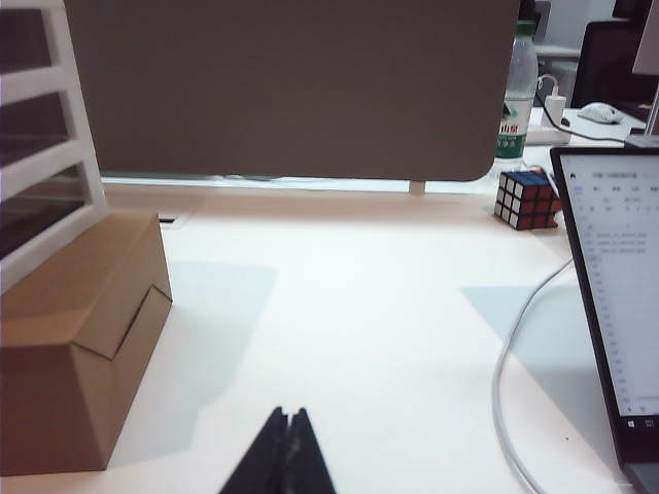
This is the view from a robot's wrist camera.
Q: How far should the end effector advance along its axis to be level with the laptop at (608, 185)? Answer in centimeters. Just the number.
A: 22.8
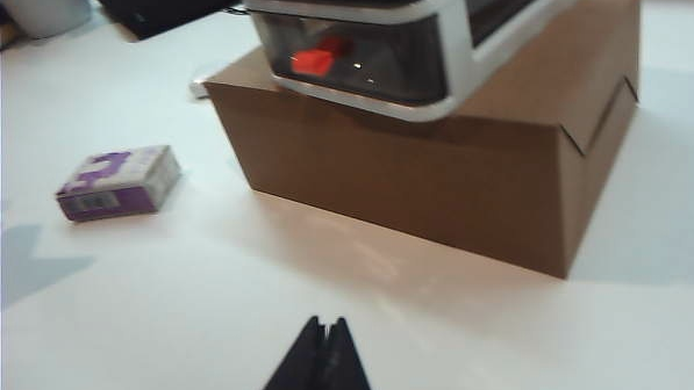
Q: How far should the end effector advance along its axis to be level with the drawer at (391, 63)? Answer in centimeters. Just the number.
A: 17.3
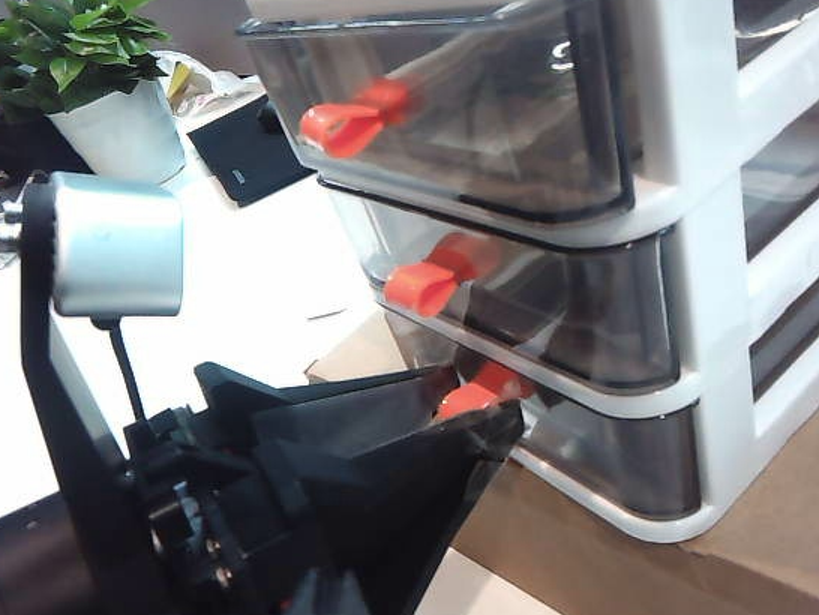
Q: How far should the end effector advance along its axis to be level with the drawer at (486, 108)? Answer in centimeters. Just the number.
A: 8.5
